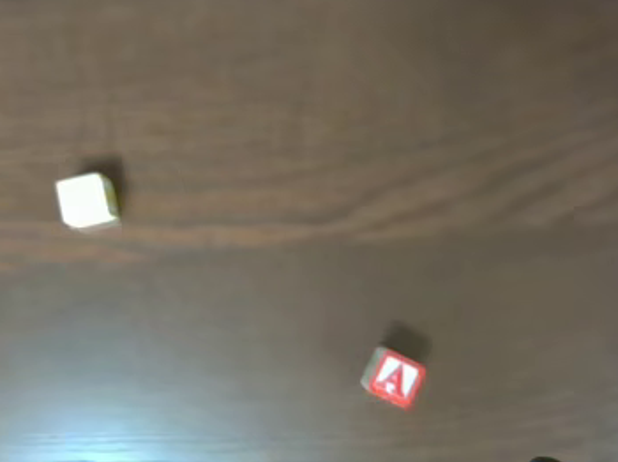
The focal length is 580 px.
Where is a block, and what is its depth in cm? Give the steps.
Location: (394, 378)
Endpoints: (367, 365), (417, 389)
Size in pixels = √((417 - 367)² + (389 - 365)²) = 55 px
Actual size ≈ 3.5 cm
Depth = focal length · actual size / size in pixels = 580 · 3.5 / 55 = 36.9 cm
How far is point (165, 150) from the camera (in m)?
0.42
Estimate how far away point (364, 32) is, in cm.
40.6
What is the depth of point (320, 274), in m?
0.41
